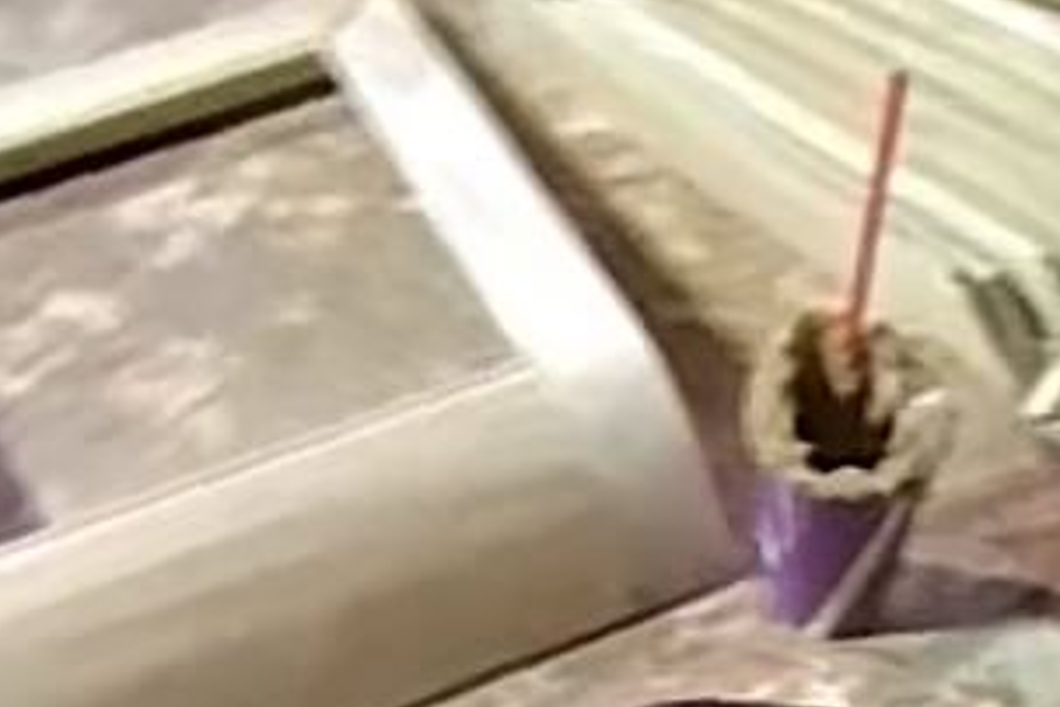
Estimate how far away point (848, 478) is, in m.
0.888
